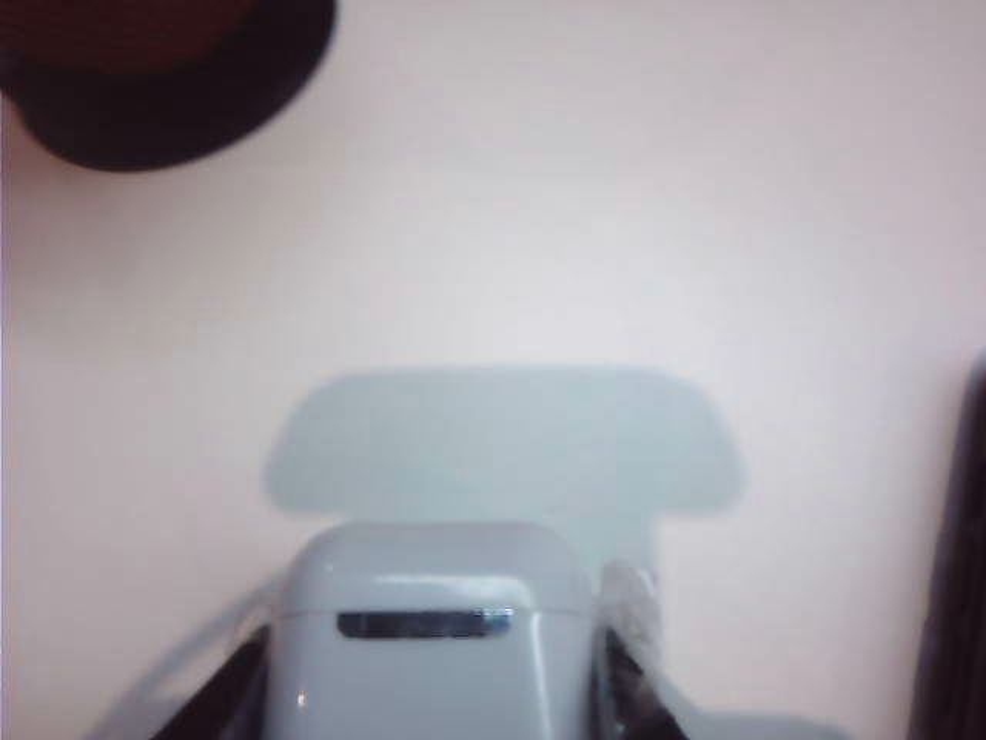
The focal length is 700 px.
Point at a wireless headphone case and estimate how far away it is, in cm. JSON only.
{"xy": [436, 635], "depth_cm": 9.1}
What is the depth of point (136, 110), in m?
0.158
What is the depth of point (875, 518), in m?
0.119
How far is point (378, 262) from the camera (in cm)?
15.0
